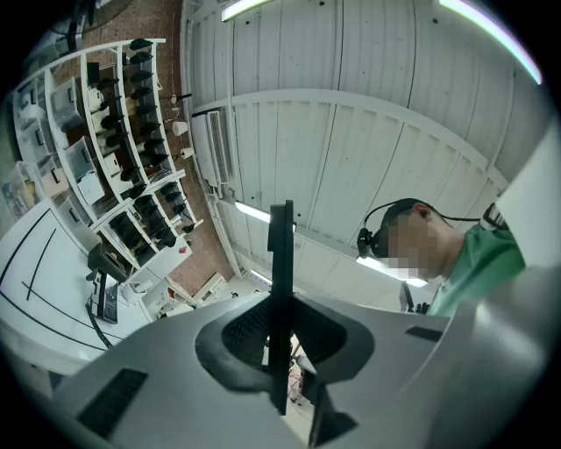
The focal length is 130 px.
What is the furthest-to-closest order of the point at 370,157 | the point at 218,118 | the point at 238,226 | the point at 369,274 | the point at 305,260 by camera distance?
the point at 238,226 → the point at 305,260 → the point at 369,274 → the point at 218,118 → the point at 370,157

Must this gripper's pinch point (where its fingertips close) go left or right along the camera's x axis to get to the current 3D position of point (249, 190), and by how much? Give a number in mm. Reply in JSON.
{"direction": "left", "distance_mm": 668}

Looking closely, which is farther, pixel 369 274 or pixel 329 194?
pixel 369 274

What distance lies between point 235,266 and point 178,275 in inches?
85.48

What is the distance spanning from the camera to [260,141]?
1939mm

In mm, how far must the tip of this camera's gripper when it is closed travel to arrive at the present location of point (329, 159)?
1872

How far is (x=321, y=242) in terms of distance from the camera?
7.401 ft

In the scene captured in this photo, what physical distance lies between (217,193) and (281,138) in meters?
2.042

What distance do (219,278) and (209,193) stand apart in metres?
3.272

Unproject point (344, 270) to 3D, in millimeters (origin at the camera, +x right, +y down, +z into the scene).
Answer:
(1382, 947, 2607)

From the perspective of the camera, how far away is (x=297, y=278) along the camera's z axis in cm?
383.9

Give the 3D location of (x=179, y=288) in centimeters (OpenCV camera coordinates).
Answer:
(-282.5, 172.7, 298.5)

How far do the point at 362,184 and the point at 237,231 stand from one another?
361.3 centimetres

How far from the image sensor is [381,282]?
7.246ft

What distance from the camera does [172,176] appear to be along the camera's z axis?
5.480 ft

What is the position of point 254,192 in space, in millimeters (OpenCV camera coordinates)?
(-533, -723, 2709)

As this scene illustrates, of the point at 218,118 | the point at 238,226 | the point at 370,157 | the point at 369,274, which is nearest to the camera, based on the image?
the point at 370,157

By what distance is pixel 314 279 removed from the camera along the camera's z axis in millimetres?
3406

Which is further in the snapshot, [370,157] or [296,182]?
[296,182]

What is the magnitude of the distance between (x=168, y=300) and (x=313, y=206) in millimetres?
3771

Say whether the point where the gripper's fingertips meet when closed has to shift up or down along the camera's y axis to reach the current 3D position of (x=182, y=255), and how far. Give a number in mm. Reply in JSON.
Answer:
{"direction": "down", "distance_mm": 565}

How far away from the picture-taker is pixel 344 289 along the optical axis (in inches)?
117.69

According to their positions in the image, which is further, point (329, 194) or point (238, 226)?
point (238, 226)

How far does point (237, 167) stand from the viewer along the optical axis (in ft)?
7.955

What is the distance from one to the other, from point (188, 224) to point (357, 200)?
312.3 cm

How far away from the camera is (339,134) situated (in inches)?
52.76

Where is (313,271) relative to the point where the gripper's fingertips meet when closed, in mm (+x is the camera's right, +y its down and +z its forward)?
(843, 1086, 3097)
